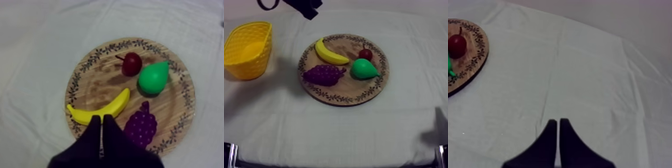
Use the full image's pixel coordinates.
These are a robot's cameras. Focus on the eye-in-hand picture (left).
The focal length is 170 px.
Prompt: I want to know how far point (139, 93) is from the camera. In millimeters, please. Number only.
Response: 428

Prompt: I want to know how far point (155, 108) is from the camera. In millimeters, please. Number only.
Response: 409

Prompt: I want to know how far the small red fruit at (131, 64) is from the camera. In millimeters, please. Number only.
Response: 409

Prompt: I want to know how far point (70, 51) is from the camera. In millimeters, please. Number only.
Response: 504

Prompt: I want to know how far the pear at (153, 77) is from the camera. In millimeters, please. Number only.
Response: 370

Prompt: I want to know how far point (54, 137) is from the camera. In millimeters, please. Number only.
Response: 437

